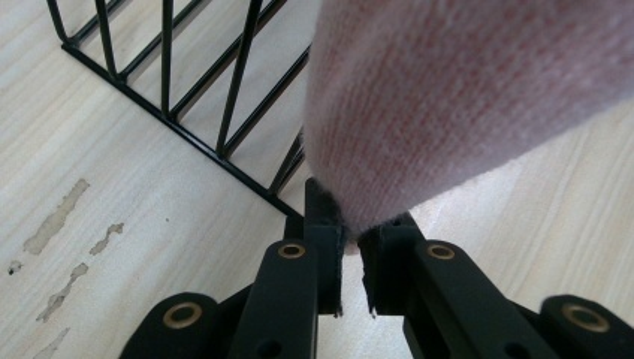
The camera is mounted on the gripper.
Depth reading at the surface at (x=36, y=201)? The distance between the lens and the surface at (x=36, y=201) is 15.1cm.
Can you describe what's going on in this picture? A black two-fingered gripper is pinching a piece of pink knit fabric above a pale wood-grain surface. A black wire rack or basket sits at the upper left, and the surface has a few worn or stained patches on its left side.
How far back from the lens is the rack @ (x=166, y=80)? The rack @ (x=166, y=80) sits 14.1cm from the camera.
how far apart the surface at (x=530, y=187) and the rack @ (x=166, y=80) The surface at (x=530, y=187) and the rack @ (x=166, y=80) sit about 19.7cm from each other.
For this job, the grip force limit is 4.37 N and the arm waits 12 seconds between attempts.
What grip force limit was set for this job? 4.37 N
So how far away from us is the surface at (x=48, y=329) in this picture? The surface at (x=48, y=329) is at a depth of 14.3cm.
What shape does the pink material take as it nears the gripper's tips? It narrows down to a rounded point, roughly like a cone.
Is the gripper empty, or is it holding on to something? Holding some fabric
